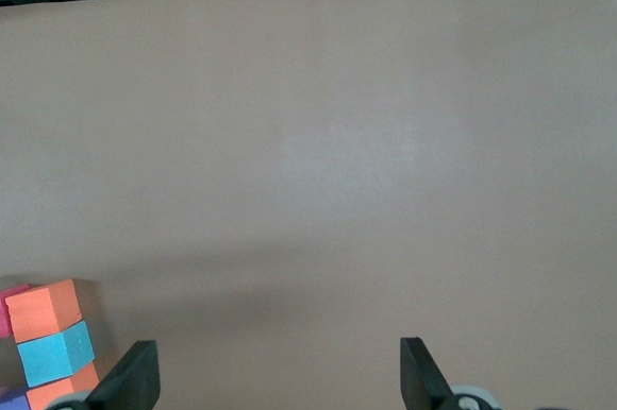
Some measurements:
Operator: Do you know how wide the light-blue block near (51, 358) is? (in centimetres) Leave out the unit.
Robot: 5.7
